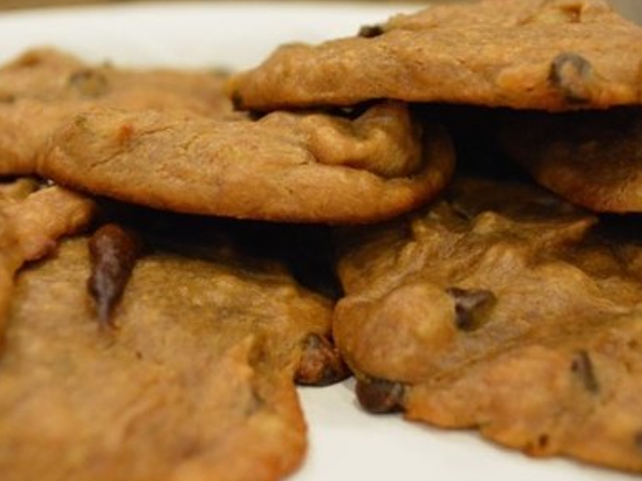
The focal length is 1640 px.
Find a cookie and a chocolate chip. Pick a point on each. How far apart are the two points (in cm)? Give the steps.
Cookie: pixel (492, 61), depth ≈ 20.8 cm
Chocolate chip: pixel (110, 268), depth ≈ 21.2 cm
Difference in the image plane ≈ 5.6 cm
Depth difference = 21.2 - 20.8 = 0.4 cm
Total distance = sqrt(difference in the image plane^2 + depth difference^2) = sqrt(5.6^2 + 0.4^2) = 5.6 cm
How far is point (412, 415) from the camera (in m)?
0.20
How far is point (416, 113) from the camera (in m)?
0.23
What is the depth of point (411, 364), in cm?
20.7
